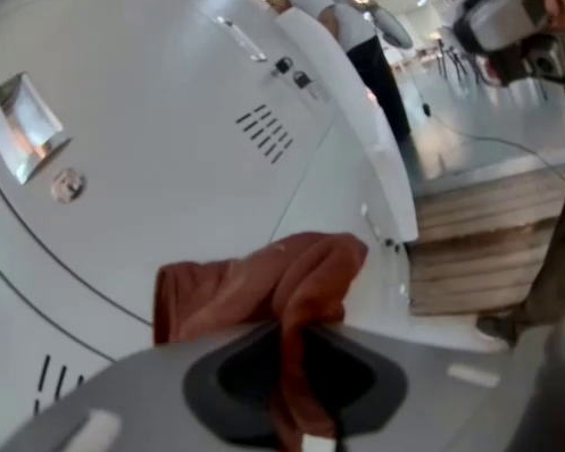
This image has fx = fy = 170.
camera range to the cloth at (266, 285): 11.5cm
the door at (152, 159) camera distance: 9.9cm
the door at (152, 159) to pixel (134, 254) straight line: 6.4cm
pixel (309, 281) depth estimate: 10.1cm
distance from camera to pixel (146, 262): 8.7cm
distance camera to pixel (134, 254): 8.3cm
lens-to-pixel (420, 235) distance: 76.3cm
pixel (248, 291) distance from lens: 11.1cm
